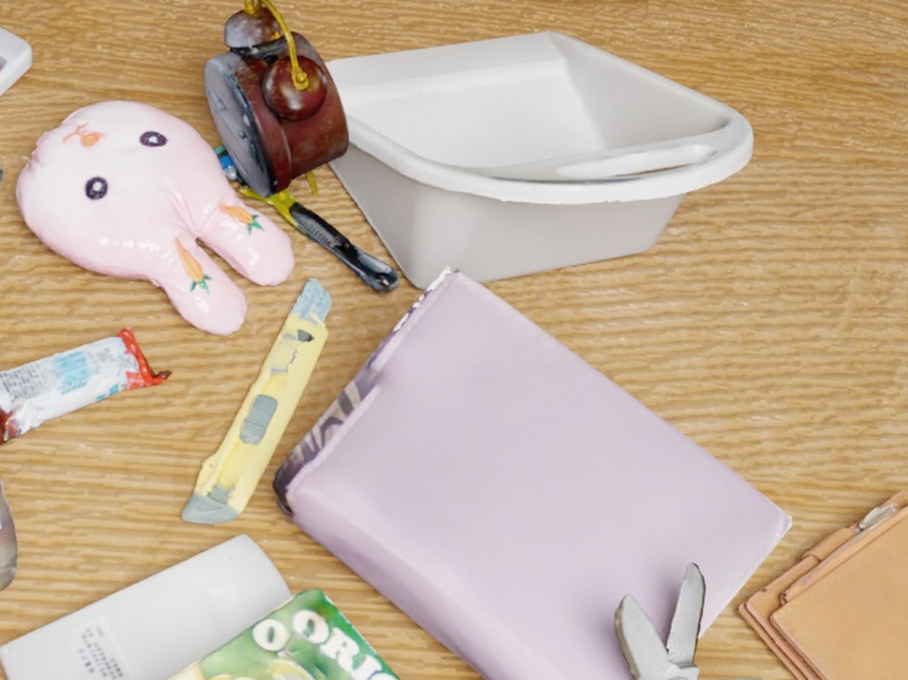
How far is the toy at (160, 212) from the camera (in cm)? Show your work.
Opposite edges: (38, 140), (288, 278)
True size parallel to the image plane: about 16.1 cm
Size in pixels = sqrt((288 - 38)^2 + (278 - 140)^2) = 286 px
Focal length: about 1320 px
Distance = focal length * true size / size in pixels = 1320 * 16.1 / 286 = 74.3 cm
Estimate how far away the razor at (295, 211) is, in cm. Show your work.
Opposite edges: (218, 157), (398, 287)
True size parallel to the image plane: about 13.0 cm
Size in pixels = sqrt((398 - 218)^2 + (287 - 157)^2) = 222 px
Distance = focal length * true size / size in pixels = 1320 * 13.0 / 222 = 77.3 cm
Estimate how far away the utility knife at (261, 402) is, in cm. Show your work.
Opposite edges: (329, 296), (202, 524)
True size parallel to the image plane: about 13.9 cm
Size in pixels = sqrt((329 - 202)^2 + (524 - 296)^2) = 261 px
Distance = focal length * true size / size in pixels = 1320 * 13.9 / 261 = 70.3 cm
